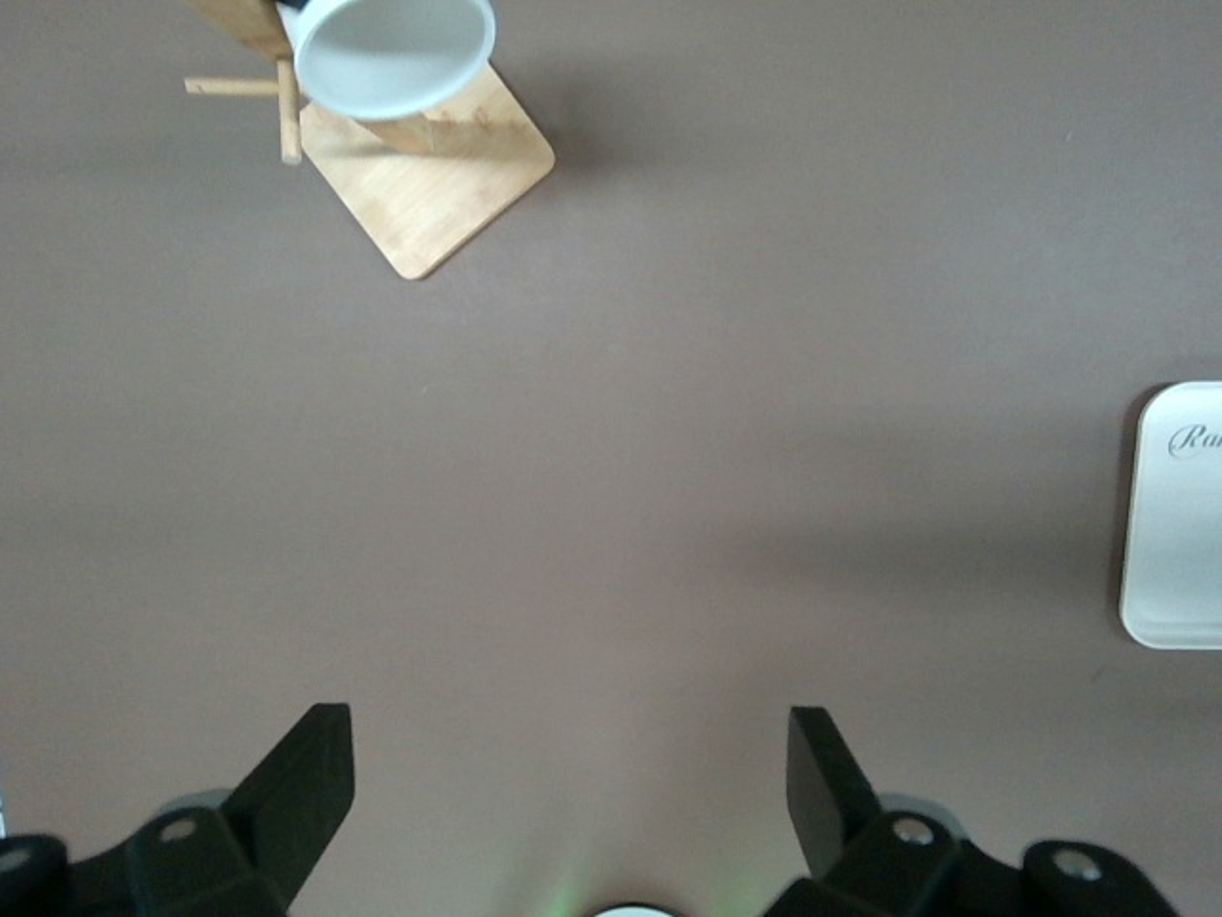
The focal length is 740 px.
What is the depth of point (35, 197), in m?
0.635
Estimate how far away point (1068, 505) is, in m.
0.608
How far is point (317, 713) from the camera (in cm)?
14.4
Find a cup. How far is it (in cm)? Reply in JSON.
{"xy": [371, 58], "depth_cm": 33.1}
